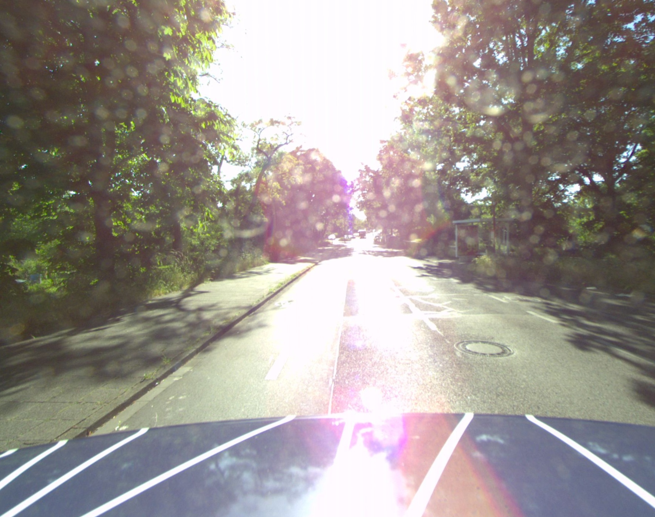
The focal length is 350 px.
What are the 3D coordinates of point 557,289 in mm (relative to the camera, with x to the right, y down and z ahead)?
(6976, 930, 9990)

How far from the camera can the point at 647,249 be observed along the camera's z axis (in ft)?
62.0

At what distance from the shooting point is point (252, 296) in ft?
33.0

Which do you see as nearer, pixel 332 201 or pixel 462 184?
pixel 462 184

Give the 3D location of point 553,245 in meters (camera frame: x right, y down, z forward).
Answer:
(18.83, -1.07, 27.32)

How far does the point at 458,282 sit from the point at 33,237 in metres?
13.1

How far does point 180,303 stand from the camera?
9049 millimetres

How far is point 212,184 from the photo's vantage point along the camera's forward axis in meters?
11.9

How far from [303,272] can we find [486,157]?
1768cm

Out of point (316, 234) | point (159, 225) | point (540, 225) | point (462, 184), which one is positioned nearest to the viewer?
point (159, 225)

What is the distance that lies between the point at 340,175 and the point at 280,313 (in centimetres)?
3814

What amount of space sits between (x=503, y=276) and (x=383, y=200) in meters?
34.2

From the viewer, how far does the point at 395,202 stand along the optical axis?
43.5 metres

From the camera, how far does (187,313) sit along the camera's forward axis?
7935 mm

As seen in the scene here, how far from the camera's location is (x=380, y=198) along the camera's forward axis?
1834 inches

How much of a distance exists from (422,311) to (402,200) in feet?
126

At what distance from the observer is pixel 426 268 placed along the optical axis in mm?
17557

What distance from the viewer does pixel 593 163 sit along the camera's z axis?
58.9 ft

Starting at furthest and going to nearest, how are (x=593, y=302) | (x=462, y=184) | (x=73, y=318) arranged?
(x=462, y=184) → (x=593, y=302) → (x=73, y=318)

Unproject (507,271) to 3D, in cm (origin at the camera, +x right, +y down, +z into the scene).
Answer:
(661, 45, 1218)

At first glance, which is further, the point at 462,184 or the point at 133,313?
the point at 462,184

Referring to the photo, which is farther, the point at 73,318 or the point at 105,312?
the point at 105,312

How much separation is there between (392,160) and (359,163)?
69.2ft
